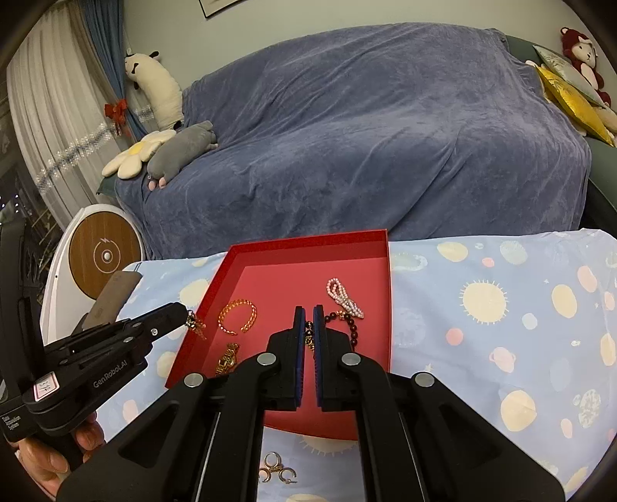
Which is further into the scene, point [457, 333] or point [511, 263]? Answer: point [511, 263]
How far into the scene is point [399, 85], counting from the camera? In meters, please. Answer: 0.790
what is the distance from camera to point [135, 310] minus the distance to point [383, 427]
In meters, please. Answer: 0.344
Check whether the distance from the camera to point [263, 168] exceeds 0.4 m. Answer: yes
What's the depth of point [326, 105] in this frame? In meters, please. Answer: 0.903
